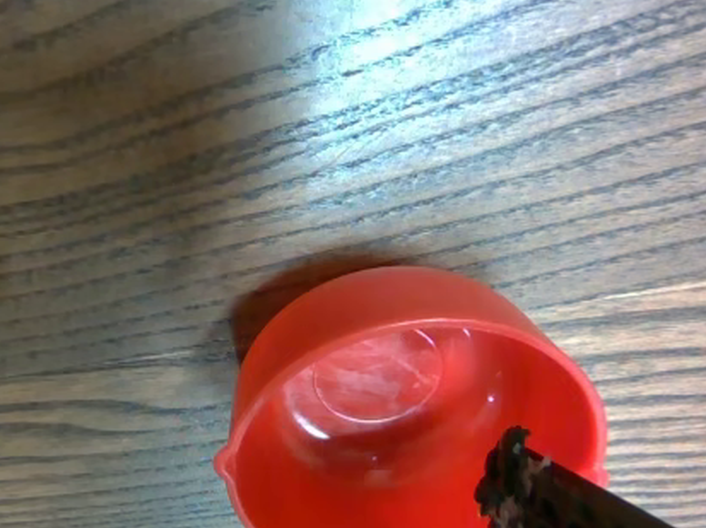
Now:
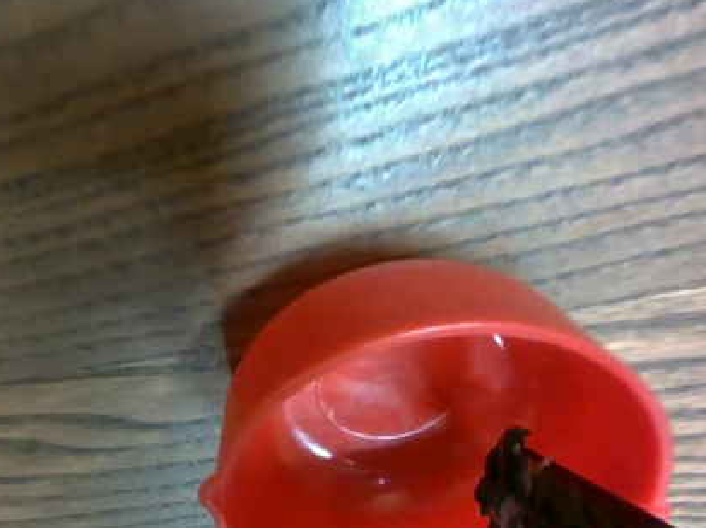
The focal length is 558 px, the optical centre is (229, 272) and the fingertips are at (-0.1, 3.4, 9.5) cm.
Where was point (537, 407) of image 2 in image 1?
[501, 395]
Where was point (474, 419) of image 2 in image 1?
[448, 405]
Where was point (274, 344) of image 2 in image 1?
[276, 337]
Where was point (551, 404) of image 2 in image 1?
[512, 392]
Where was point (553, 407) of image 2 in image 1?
[514, 395]
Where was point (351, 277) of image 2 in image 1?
[342, 281]
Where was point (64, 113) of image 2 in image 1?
[98, 140]
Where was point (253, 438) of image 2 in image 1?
[258, 420]
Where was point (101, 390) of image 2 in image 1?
[125, 379]
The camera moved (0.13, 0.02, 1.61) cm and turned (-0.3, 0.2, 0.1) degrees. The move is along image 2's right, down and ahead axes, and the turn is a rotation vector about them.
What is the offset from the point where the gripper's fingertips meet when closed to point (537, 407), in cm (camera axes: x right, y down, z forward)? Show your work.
Same point in image 1: (501, 395)
Lens distortion: small
Without the rotation = (501, 395) rotated by (0.3, -0.2, -0.1) degrees = (498, 391)
Disparity in x = 498 - 537 = -39 px
Pixels from centre = 498 - 229 = 269 px
Depth = (focal length · move right - pixels from centre · move ahead) / disparity = (558 · 0.13 - 269 · 1.61) / (-39) = (72.54 - 433.09) / (-39) = -360.55 / (-39) = 9.2 cm
Right of the camera = (x - centre x) · depth / focal length = (537 - 229) · 9.2 / 558 = 5.1 cm
Down from the camera = (y - centre y) · depth / focal length = (407 - 272) · 9.2 / 558 = 2.2 cm
From the fingertips = (right, down, depth) - fingertips = (5.1, 2.2, 9.2) - (-0.1, 3.4, 9.5) = (5.2, -1.2, -0.3) cm
Between the fingers? no
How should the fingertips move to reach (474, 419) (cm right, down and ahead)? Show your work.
Same point in image 1: (448, 405)
Lens distortion: small
Without the rotation = (448, 405) rotated by (0.3, -0.2, -0.1) degrees = (446, 401)
Disparity in x = 446 - 474 = -28 px
Pixels from centre = 446 - 229 = 217 px
Depth = (focal length · move right - pixels from centre · move ahead) / disparity = (558 · 0.13 - 217 · 1.61) / (-28) = (72.54 - 349.37) / (-28) = -276.83 / (-28) = 9.9 cm
Right of the camera = (x - centre x) · depth / focal length = (474 - 229) · 9.9 / 558 = 4.3 cm
Down from the camera = (y - centre y) · depth / focal length = (419 - 272) · 9.9 / 558 = 2.6 cm
From the fingertips = (right, down, depth) - fingertips = (4.3, 2.6, 9.9) - (-0.1, 3.4, 9.5) = (4.4, -0.8, 0.4) cm
Between the fingers? maybe
